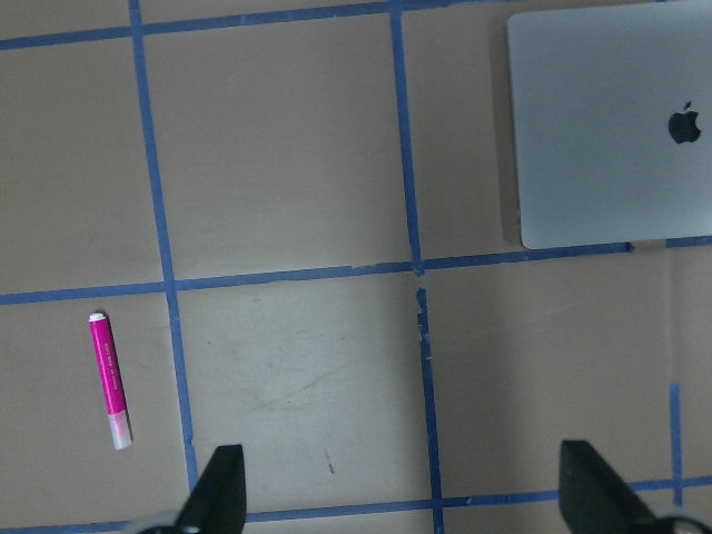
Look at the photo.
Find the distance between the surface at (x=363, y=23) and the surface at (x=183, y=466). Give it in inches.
18
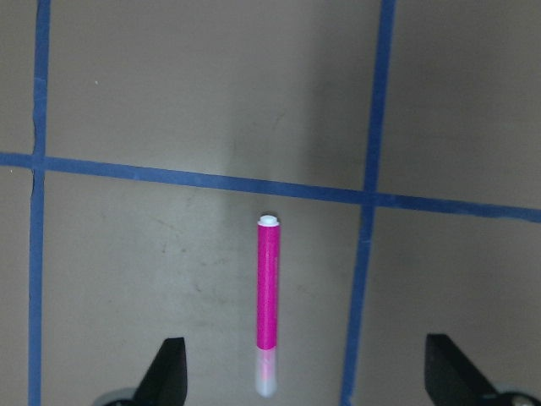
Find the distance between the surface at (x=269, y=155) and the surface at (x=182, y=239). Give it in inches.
3
